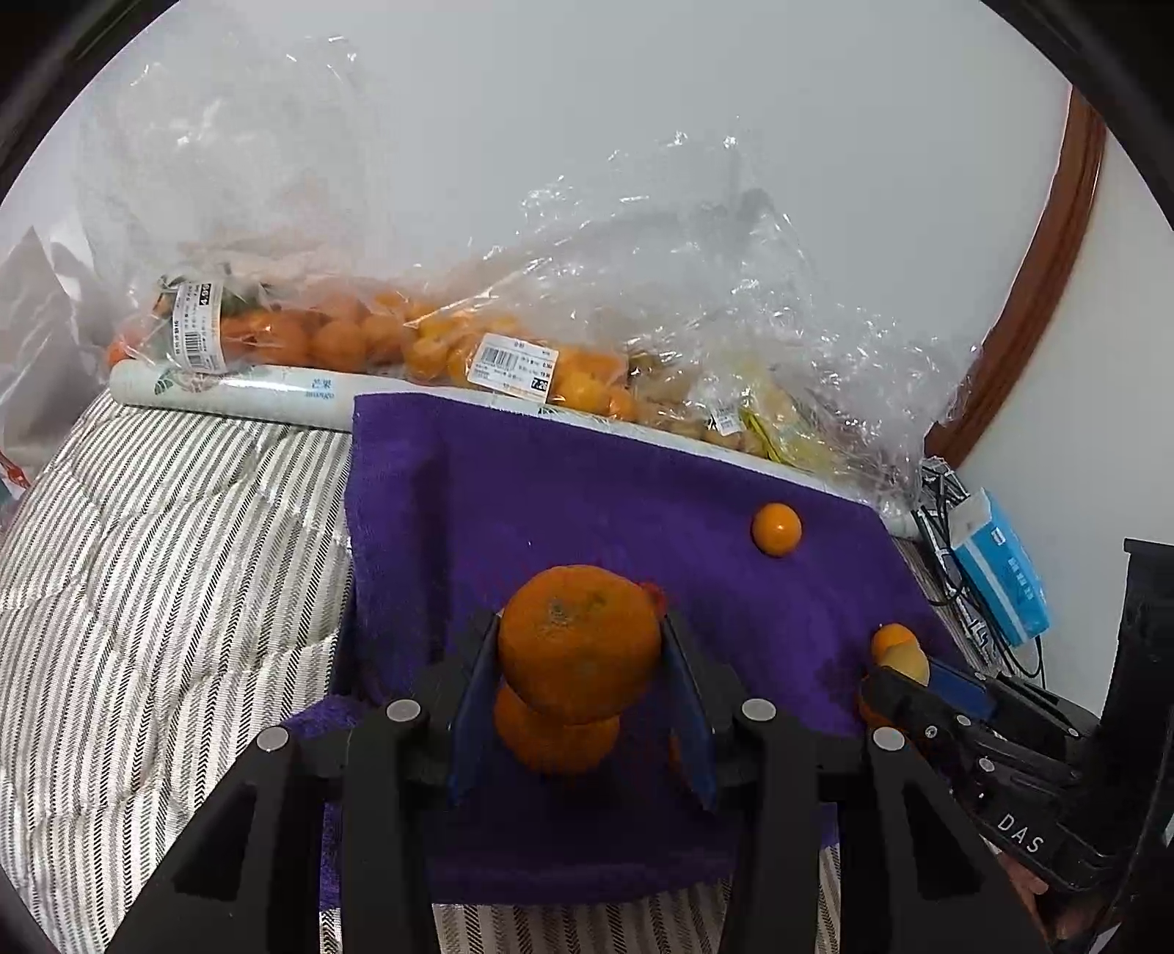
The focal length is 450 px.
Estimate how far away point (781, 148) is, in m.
0.26
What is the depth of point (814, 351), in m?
0.33
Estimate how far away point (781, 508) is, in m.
0.26
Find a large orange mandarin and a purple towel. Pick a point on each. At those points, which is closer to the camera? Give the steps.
Large orange mandarin: pixel (580, 630), depth ≈ 9.9 cm
Purple towel: pixel (462, 498), depth ≈ 20.9 cm
Compare the depths: 9.9 < 20.9
Closer to the camera: large orange mandarin
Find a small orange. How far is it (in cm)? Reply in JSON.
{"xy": [776, 528], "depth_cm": 25.4}
